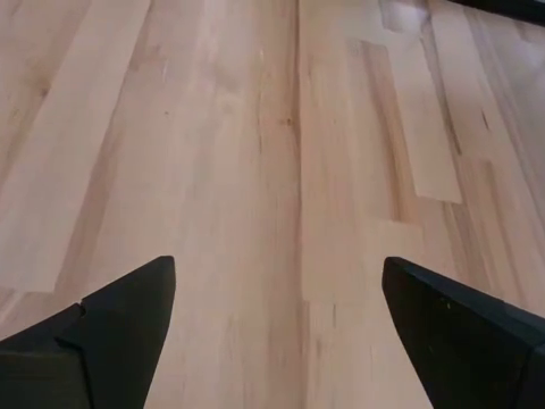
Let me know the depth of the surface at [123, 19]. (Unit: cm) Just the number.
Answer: 29.9
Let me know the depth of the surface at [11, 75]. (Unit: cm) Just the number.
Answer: 24.5
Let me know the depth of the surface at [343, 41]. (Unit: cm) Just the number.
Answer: 36.1
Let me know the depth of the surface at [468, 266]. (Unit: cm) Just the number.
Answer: 27.0
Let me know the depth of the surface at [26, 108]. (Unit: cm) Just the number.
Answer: 23.6
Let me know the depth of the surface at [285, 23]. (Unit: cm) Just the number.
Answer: 35.2
